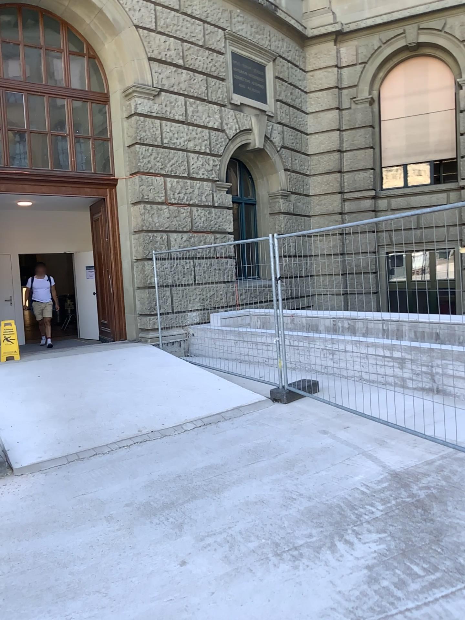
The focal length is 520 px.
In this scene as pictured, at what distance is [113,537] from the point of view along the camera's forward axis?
129 inches

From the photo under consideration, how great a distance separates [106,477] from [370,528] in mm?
2170

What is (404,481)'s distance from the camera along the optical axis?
3.72 metres

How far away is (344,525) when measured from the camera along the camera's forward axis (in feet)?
10.4

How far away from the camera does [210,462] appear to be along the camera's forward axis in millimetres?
4367

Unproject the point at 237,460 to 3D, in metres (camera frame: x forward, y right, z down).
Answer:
(4.38, 0.05, 1.34)

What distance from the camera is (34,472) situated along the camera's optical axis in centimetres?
443

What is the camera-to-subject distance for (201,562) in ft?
9.57

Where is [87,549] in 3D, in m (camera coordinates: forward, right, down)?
(3.15, -0.88, 1.51)

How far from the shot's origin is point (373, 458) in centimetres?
422

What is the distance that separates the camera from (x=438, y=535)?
2986 millimetres

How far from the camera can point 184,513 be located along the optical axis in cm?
351

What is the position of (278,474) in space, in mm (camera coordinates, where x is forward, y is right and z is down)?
(4031, 368, 1342)

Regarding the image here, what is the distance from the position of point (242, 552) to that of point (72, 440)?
2.44 m
